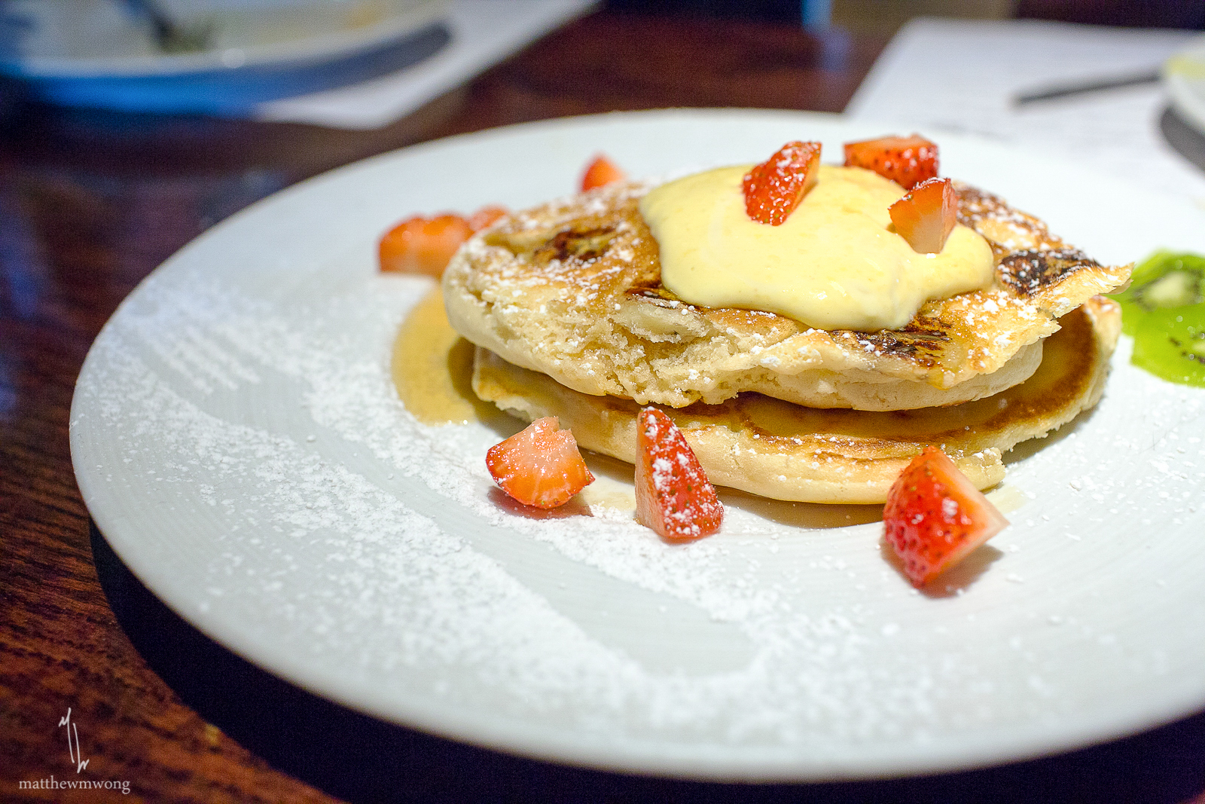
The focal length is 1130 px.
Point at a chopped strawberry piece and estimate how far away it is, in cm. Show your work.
Location: (937, 516)
Opposite edges: (931, 580), (940, 450)
Size in the image = √((940 − 931)² + (580 − 450)²) = 130 px
Actual size ≈ 2.0 cm
Depth = focal length × actual size ÷ size in the image = 1130 × 2.0 ÷ 130 = 17.4 cm
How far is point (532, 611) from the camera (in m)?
0.163
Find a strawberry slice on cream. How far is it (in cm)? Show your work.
Location: (895, 158)
Opposite edges: (845, 152), (937, 163)
Size in the image = √((937 − 845)² + (163 − 152)²) = 93 px
Actual size ≈ 1.9 cm
Depth = focal length × actual size ÷ size in the image = 1130 × 1.9 ÷ 93 = 23.1 cm
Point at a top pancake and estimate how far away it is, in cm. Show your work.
Location: (714, 356)
Opposite edges: (449, 303), (1114, 288)
Size in the image = √((1114 − 449)² + (303 − 288)²) = 665 px
Actual size ≈ 12.4 cm
Depth = focal length × actual size ÷ size in the image = 1130 × 12.4 ÷ 665 = 21.1 cm
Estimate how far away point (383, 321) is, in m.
0.255
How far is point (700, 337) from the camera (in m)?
0.204
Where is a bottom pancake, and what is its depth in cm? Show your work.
Location: (834, 436)
Opposite edges: (482, 398), (1099, 398)
Size in the image = 1099 − 482 = 617 px
Actual size ≈ 11.3 cm
Depth = focal length × actual size ÷ size in the image = 1130 × 11.3 ÷ 617 = 20.7 cm
